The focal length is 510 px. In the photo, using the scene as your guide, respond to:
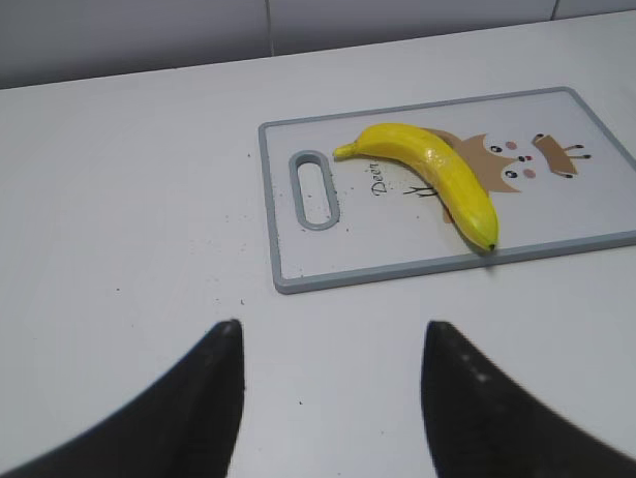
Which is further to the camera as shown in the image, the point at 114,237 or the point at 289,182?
the point at 289,182

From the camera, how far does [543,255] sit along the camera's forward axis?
44.4cm

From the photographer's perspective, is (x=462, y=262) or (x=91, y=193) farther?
(x=91, y=193)

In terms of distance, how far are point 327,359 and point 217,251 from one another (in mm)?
145

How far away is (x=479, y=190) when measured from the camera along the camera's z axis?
0.448 m

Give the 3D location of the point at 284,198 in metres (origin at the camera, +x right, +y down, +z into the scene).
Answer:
(-0.033, -0.040, 0.498)

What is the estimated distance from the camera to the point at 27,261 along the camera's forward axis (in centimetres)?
46.3

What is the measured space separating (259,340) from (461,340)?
0.310 metres

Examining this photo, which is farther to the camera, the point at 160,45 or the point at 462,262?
the point at 160,45

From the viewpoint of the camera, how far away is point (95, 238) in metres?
0.477

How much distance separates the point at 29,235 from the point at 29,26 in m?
0.315

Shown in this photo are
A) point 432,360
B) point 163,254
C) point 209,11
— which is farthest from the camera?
point 209,11

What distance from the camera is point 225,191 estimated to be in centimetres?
51.1

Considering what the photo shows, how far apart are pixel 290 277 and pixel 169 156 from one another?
21.6cm

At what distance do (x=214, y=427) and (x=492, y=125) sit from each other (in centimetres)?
53.1

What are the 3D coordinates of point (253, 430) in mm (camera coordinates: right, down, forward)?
(-44, 132, 357)

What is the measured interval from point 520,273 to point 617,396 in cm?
11.4

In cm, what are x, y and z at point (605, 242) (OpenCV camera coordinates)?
(25.1, 0.3, 44.7)

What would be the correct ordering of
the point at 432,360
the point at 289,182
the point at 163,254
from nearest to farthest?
the point at 432,360 → the point at 163,254 → the point at 289,182

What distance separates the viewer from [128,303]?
42.9cm

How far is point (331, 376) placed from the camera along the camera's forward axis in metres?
0.380

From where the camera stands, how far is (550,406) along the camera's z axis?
360 mm

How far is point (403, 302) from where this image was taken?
1.373ft
